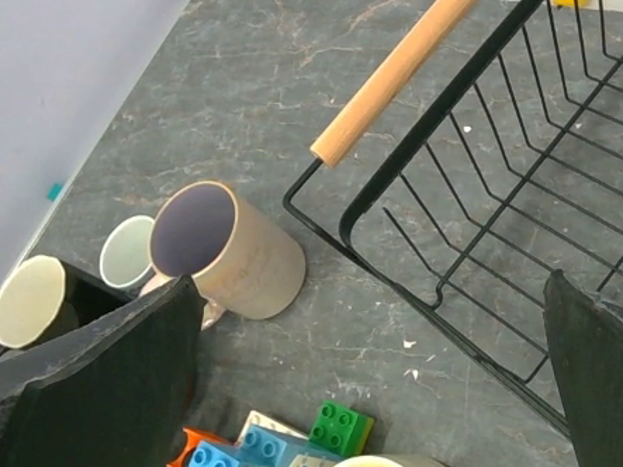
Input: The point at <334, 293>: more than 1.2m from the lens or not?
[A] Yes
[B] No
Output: [B]
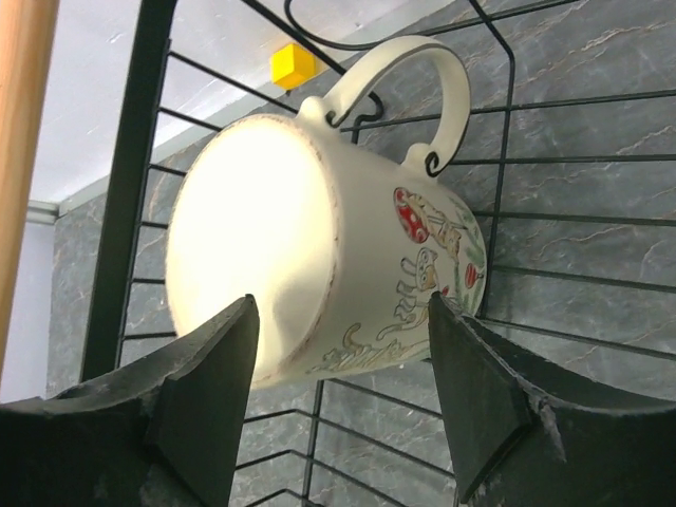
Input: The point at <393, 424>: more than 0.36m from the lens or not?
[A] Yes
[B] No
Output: [B]
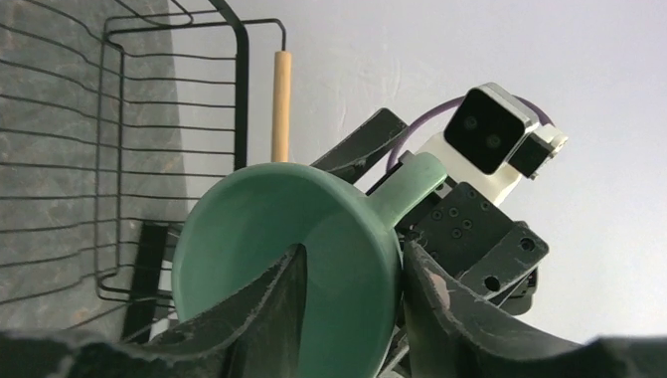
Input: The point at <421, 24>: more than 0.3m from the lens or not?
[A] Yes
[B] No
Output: [A]
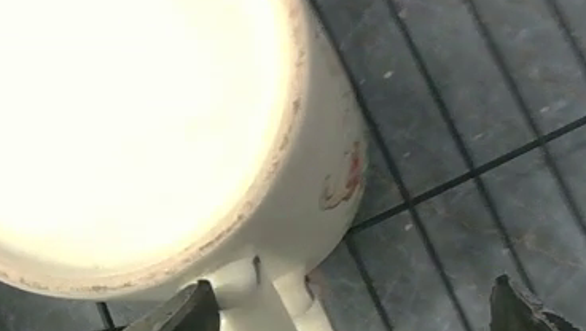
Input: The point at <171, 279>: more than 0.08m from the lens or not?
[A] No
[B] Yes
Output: [B]
